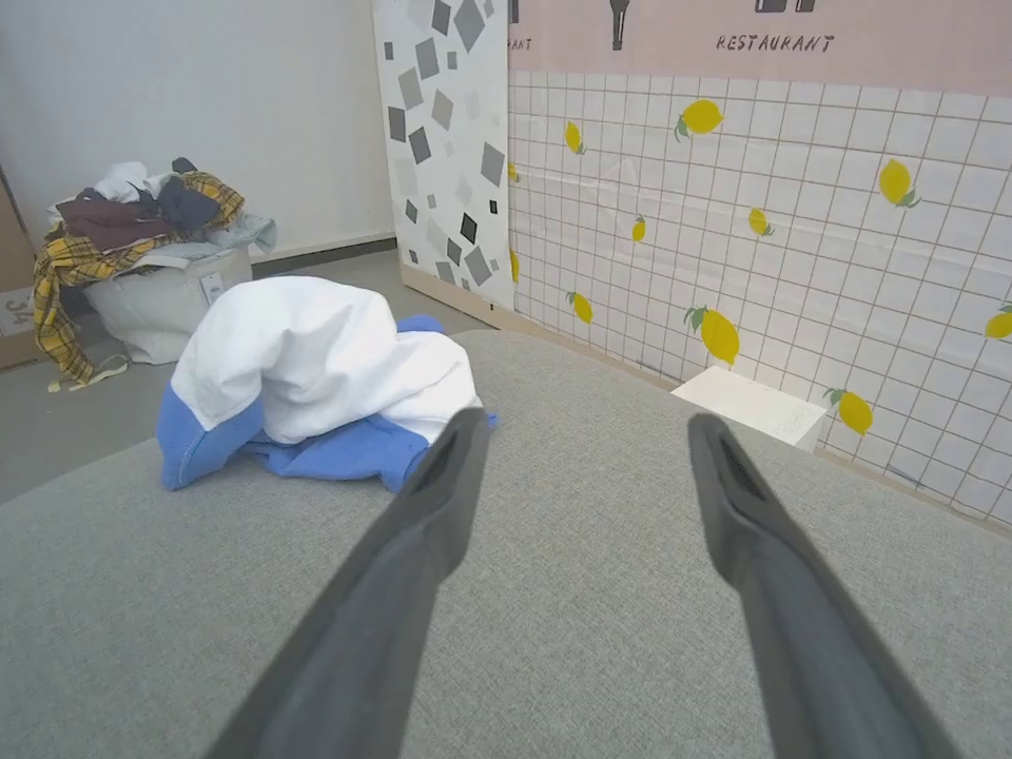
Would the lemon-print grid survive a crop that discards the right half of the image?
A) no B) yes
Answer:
A)
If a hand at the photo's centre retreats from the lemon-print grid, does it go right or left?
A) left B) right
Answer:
A)
